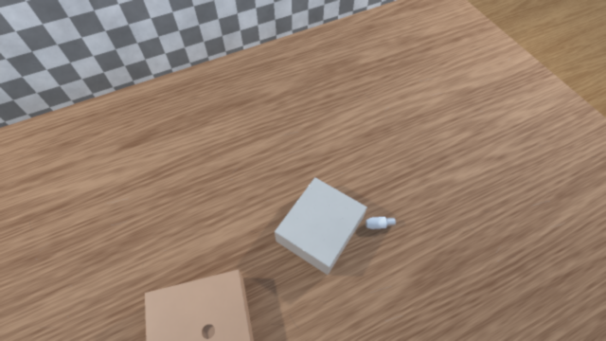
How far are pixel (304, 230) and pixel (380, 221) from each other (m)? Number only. 0.108
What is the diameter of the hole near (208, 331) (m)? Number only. 0.015
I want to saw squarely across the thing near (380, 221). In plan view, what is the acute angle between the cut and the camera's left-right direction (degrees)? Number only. 85
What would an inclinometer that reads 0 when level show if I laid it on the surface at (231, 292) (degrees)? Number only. 0
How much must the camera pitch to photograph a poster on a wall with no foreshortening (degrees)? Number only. 59
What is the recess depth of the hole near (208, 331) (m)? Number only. 0.006
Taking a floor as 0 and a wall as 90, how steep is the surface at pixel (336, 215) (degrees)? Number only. 0
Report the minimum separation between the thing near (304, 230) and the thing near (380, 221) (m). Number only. 0.005
